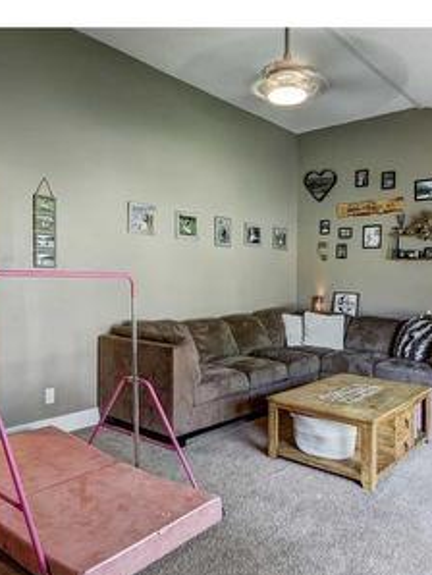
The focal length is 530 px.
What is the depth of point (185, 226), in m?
4.969
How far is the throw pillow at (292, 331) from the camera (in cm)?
550.4
